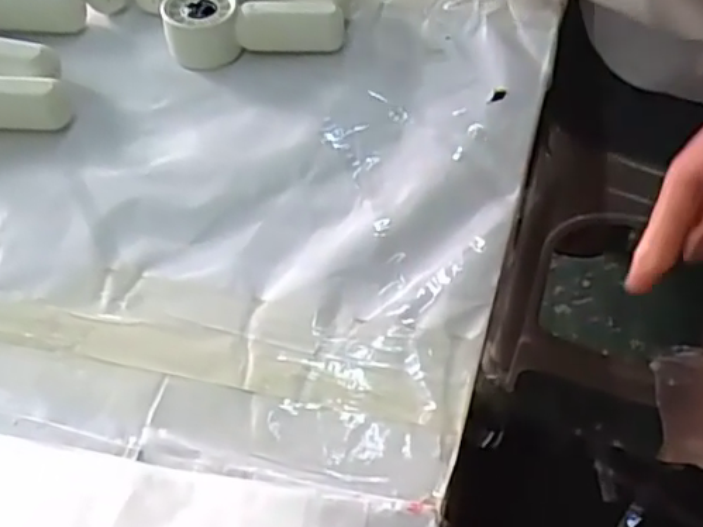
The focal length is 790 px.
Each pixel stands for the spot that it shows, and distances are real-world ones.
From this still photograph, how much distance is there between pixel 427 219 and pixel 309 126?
0.321 feet

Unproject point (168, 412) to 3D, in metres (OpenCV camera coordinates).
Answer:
(-0.081, 0.066, 0.356)

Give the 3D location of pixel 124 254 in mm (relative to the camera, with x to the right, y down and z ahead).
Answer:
(-116, -5, 409)

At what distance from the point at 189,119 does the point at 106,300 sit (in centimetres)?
13.4

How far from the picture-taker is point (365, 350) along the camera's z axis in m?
0.37

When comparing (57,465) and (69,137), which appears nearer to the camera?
(57,465)

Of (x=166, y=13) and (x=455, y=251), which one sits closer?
(x=455, y=251)

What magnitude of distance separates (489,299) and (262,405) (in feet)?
0.39

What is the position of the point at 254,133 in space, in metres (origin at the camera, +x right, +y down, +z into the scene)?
(-0.057, -0.076, 0.461)

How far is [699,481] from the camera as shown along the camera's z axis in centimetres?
49.2

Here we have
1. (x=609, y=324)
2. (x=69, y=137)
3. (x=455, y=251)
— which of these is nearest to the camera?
(x=455, y=251)

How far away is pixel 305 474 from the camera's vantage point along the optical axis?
0.33 meters

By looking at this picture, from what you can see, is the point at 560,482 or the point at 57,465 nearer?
the point at 57,465

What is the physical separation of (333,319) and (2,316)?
6.40 inches

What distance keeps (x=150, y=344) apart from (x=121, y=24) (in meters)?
0.27

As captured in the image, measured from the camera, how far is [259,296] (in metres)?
0.39

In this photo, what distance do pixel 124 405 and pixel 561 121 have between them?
1.973 ft

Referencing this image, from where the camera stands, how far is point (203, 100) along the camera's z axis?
1.586 ft

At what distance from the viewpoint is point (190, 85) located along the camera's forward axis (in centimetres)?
49.2

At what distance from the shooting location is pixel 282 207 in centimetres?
42.7

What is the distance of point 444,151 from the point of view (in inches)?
17.37

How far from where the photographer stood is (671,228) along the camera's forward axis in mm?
377

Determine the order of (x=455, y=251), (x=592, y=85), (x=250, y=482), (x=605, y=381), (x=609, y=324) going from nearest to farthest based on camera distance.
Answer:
(x=250, y=482) < (x=455, y=251) < (x=592, y=85) < (x=605, y=381) < (x=609, y=324)
